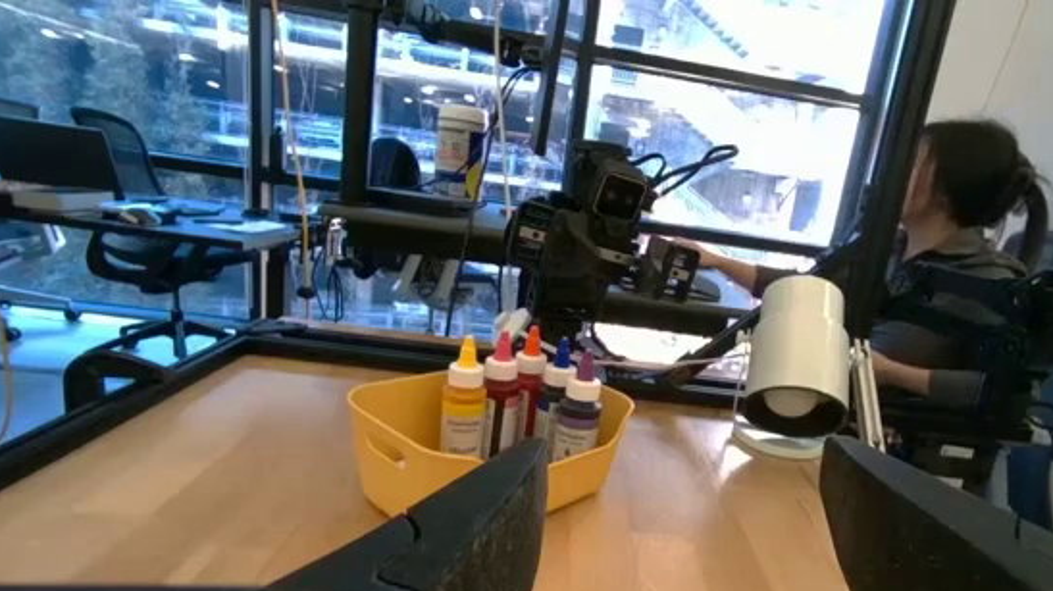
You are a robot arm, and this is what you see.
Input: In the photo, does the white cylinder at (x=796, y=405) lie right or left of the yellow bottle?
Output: Right.
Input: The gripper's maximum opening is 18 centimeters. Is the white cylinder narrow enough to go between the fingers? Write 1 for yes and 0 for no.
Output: 1
